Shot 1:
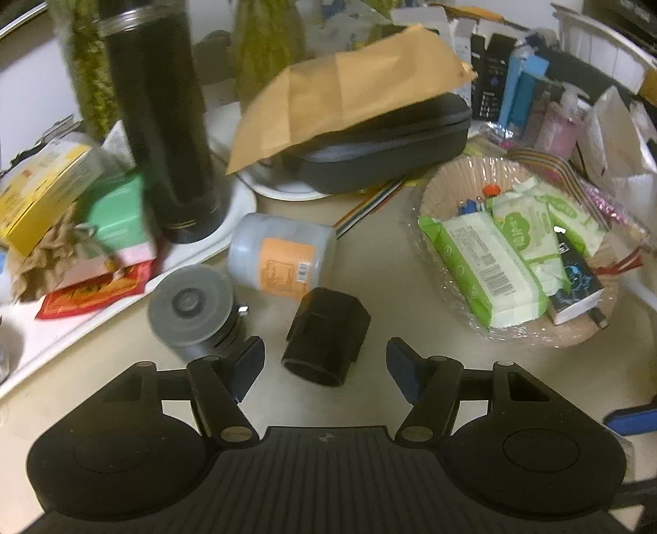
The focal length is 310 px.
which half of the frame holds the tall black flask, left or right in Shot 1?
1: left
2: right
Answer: 1
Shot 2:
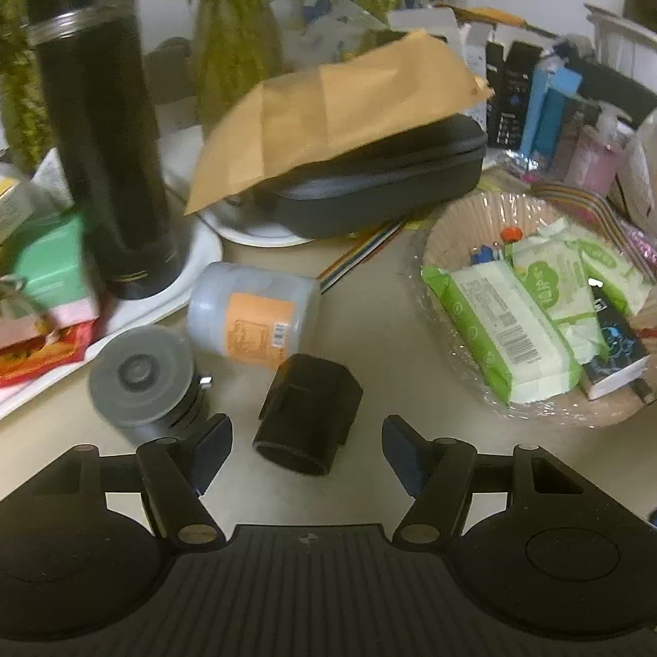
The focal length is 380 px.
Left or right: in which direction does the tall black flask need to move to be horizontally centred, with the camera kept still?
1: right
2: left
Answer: 1
